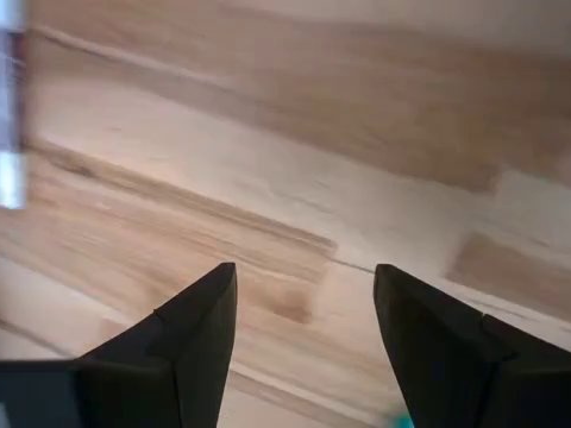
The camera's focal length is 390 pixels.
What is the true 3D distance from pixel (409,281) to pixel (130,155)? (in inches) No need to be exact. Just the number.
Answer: 4
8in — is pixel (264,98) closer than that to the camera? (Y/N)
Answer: Y.
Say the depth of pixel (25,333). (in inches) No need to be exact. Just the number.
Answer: 9
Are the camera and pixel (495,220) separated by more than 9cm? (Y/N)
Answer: Y.
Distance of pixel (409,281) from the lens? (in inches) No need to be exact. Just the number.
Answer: 4
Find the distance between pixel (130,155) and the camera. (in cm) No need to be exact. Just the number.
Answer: 15
